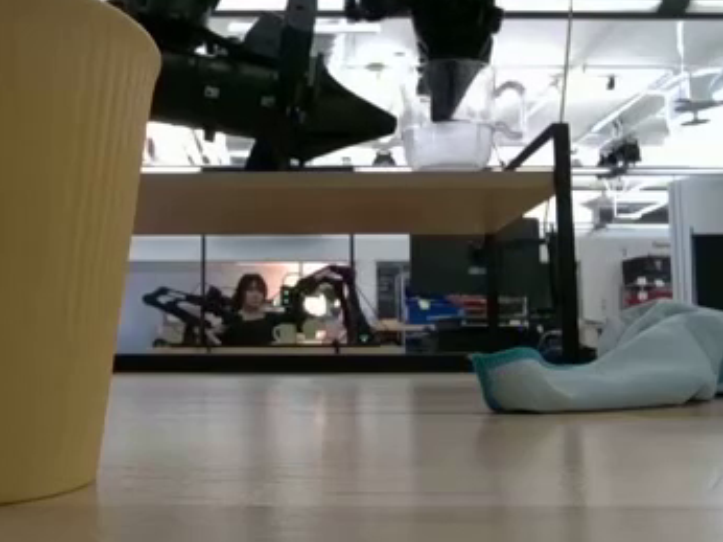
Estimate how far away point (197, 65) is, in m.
0.50
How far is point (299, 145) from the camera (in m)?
0.54
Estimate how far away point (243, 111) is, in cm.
50.5
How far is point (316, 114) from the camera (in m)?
0.50
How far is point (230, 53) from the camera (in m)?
0.52
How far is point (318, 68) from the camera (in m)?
0.50
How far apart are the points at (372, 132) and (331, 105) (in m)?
0.04
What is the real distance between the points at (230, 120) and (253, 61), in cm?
5.1
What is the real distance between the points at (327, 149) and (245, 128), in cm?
6.6
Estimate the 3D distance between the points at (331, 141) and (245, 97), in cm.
7.4
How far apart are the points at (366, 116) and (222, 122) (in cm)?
11.0
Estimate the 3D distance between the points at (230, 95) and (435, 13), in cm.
16.5
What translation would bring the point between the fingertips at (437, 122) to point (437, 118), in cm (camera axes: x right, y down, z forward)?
-0.2, -0.1, -0.9
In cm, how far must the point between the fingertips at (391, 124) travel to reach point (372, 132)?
1.8
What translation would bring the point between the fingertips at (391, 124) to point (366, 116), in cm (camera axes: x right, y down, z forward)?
-2.1, -0.3, -1.4
